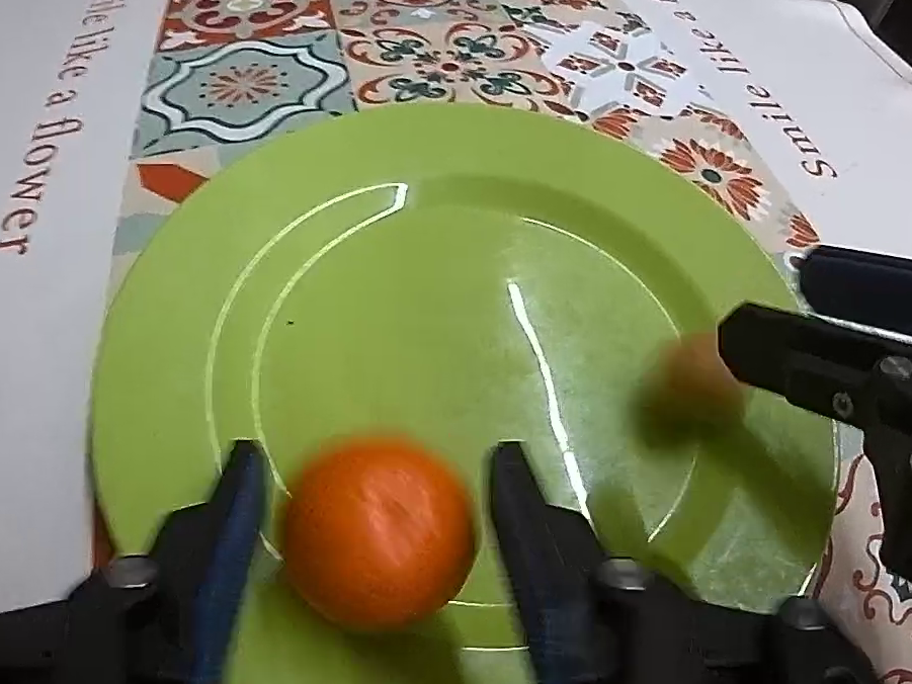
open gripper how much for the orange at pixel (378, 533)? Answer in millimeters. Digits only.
31

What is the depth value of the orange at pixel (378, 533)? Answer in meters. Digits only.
0.087

